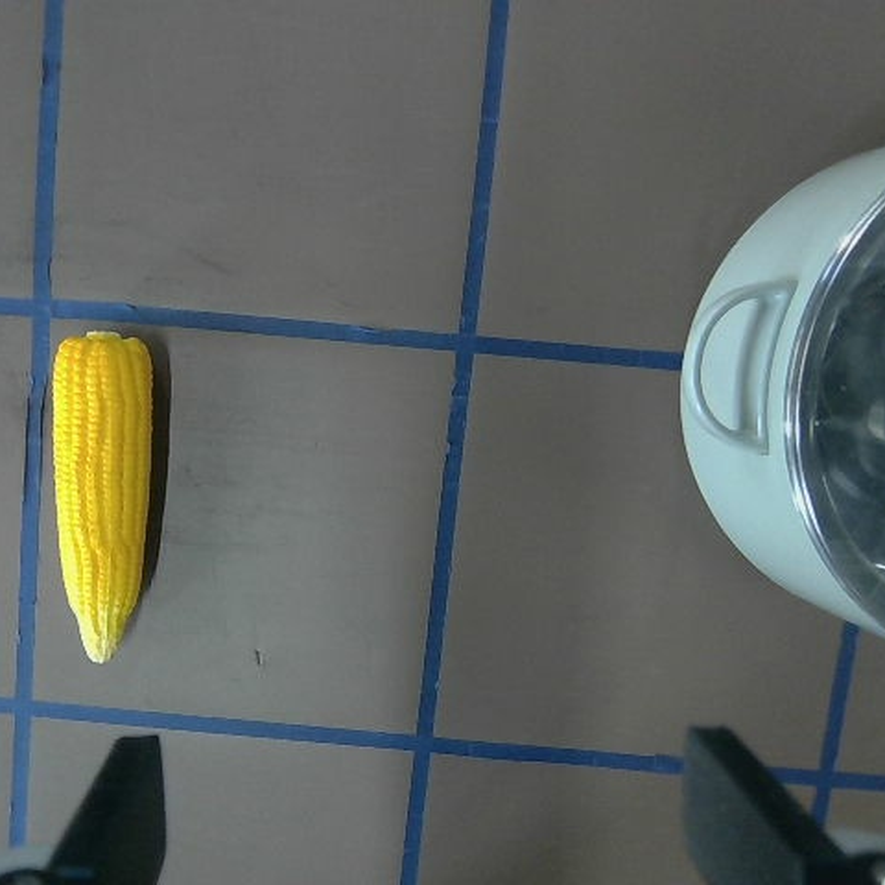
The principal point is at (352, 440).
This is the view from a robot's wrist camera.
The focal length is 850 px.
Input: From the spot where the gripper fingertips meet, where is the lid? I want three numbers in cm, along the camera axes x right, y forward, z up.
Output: (24.4, 26.5, 10.0)
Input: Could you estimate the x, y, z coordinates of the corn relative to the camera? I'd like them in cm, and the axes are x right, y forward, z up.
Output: (-13.1, 44.2, 3.7)
